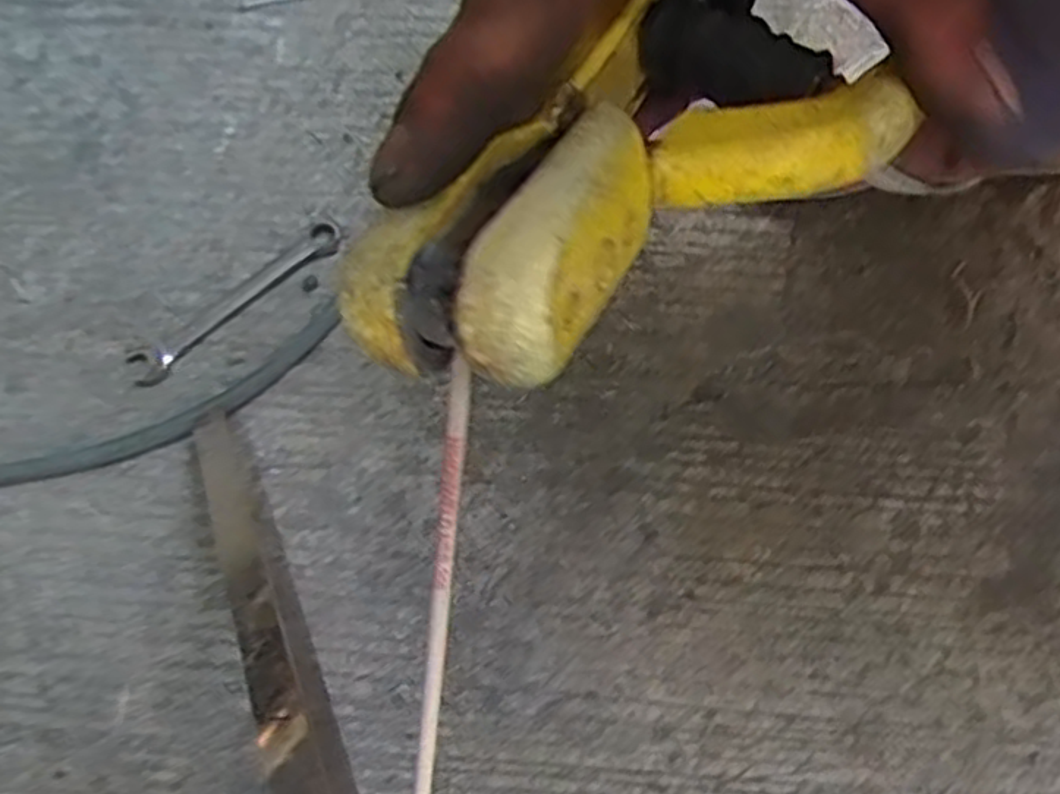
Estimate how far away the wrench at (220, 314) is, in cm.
59.6
